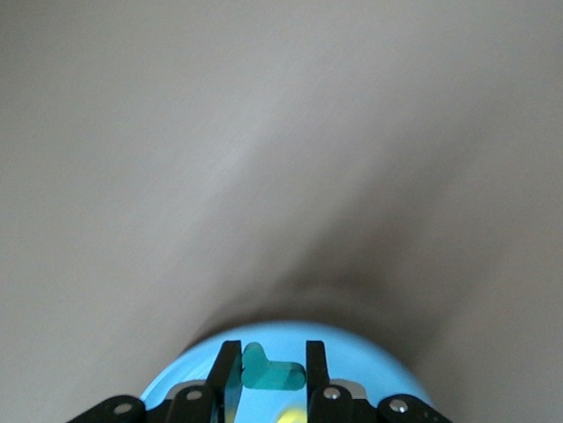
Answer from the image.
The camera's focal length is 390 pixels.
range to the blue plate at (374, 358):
8.9 in.
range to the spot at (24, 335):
9.9 in.
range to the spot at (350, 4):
9.0 in.
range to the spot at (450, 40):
9.0 in.
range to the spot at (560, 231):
9.4 in.
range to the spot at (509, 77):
9.1 in.
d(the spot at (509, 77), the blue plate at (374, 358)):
7.4 in.
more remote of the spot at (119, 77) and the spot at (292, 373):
The spot at (119, 77).
